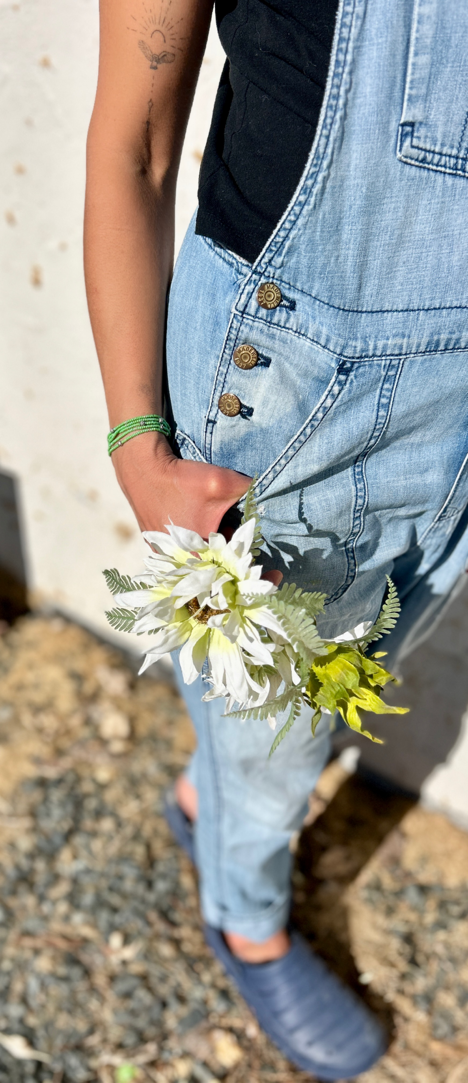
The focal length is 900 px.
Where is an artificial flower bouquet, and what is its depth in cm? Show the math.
Position in the image: (249, 629)
Endpoints: (113, 569), (403, 712)
Span in the image = √((403 - 113)² + (712 - 569)²) = 323 px
Real span ≈ 25.0 cm
Depth = focal length × real span / span in the image = 900 × 25.0 / 323 = 69.7 cm
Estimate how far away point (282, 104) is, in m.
0.652
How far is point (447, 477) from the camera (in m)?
0.784
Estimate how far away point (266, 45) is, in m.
0.654
